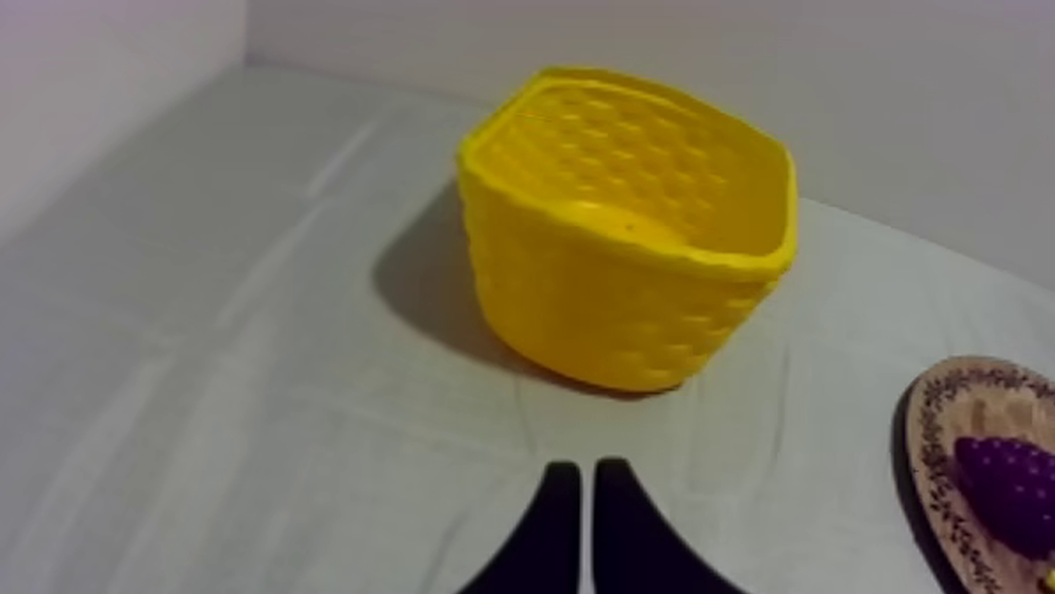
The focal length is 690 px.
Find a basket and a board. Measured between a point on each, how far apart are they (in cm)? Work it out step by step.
Basket: pixel (631, 195), depth ≈ 54.1 cm
Board: pixel (978, 395), depth ≈ 48.3 cm
Offset across the image ≈ 32.2 cm
Depth offset = 54.1 - 48.3 = 5.8 cm
Distance = √(offset across the image² + depth offset²) = √(32.2² + 5.8²) = 32.7 cm
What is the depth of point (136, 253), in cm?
39.5
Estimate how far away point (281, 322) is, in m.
0.384
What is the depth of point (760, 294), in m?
0.350
